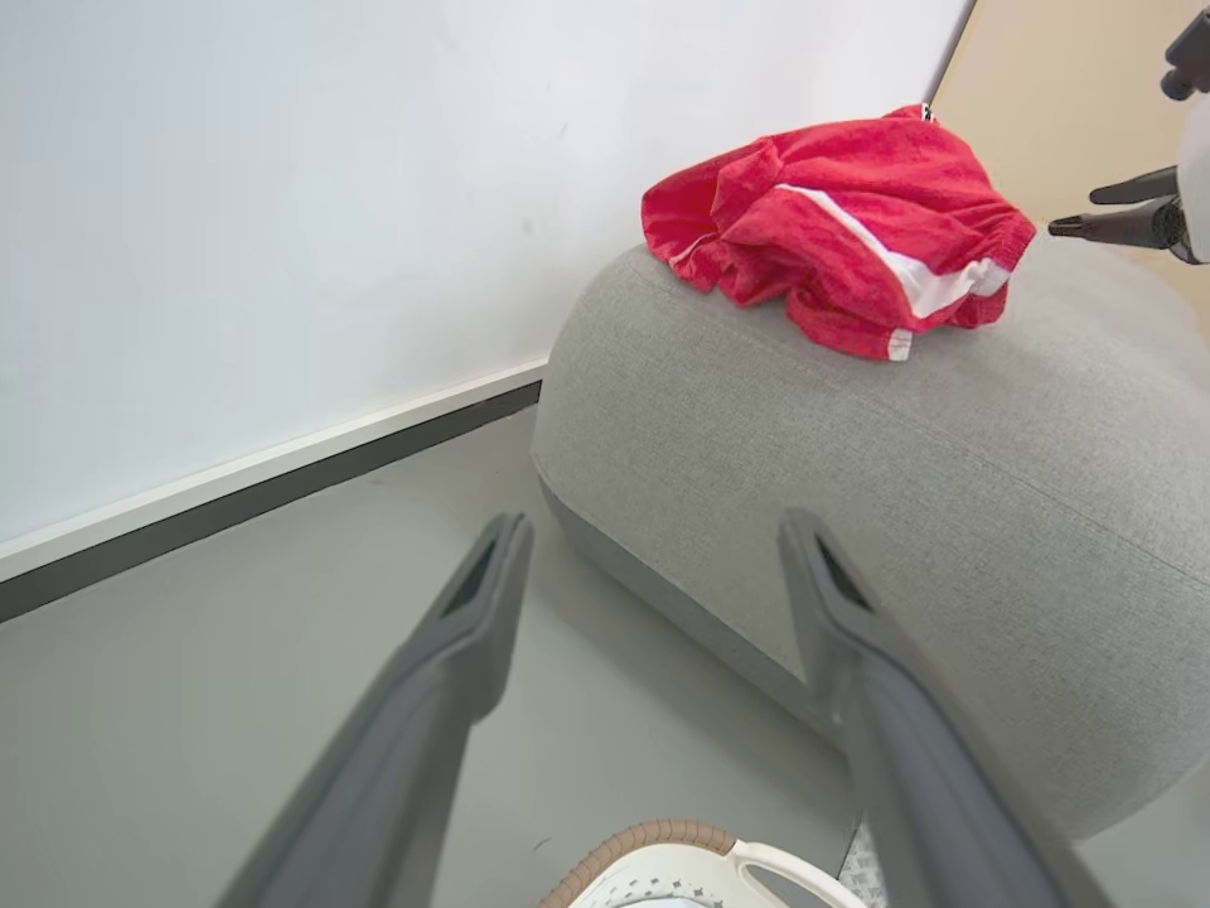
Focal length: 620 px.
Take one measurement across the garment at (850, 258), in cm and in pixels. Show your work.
Actual span ≈ 17.3 cm
Edges: (798, 130), (891, 358)
Apparent span = √((891 - 798)² + (358 - 130)²) = 246 px
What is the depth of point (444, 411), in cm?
72.5
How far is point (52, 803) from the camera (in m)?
0.368
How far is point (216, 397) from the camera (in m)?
0.508
